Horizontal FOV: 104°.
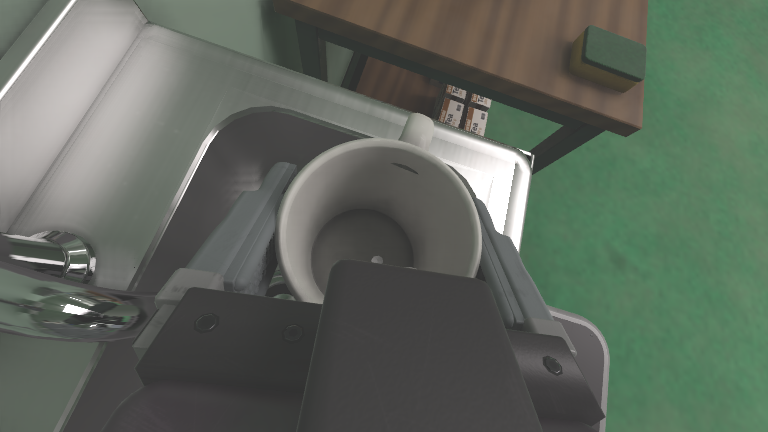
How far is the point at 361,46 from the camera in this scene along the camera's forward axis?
0.46 m

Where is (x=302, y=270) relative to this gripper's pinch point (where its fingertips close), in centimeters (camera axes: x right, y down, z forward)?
(-3.5, 3.2, -1.7)

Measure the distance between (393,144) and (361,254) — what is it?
0.10m

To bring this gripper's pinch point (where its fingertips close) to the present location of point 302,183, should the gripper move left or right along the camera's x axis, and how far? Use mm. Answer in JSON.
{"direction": "left", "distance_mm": 28}

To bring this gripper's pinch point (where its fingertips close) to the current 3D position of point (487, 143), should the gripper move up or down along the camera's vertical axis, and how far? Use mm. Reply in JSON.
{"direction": "up", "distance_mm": 56}

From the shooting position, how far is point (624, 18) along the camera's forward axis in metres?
0.49

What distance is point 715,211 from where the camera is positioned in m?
1.38

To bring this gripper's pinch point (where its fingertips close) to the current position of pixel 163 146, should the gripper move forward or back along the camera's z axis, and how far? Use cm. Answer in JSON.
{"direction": "forward", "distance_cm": 6.5}

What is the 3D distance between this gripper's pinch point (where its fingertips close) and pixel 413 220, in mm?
35

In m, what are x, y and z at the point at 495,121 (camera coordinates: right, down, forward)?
(0.489, -0.415, 1.324)

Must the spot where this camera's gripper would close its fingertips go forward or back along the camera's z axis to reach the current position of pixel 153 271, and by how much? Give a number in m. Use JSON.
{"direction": "forward", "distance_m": 0.055}

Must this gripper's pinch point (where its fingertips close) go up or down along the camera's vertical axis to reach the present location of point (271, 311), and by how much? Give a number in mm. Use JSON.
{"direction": "down", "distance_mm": 28}

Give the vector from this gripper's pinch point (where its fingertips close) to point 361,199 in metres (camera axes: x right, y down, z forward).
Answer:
(-0.011, -0.004, 0.030)

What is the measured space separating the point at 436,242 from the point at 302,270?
7.0 cm

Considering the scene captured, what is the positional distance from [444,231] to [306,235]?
0.239 feet

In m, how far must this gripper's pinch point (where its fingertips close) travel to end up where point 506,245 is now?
0.07

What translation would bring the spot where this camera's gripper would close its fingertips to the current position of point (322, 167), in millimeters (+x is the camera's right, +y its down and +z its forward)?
(-22, -13, -36)

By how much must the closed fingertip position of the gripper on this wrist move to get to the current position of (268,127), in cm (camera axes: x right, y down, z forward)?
(-9.8, -7.1, 10.6)

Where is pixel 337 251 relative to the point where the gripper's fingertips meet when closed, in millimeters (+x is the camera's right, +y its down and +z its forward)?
(-28, 30, 40)

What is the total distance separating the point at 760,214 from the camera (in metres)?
1.41
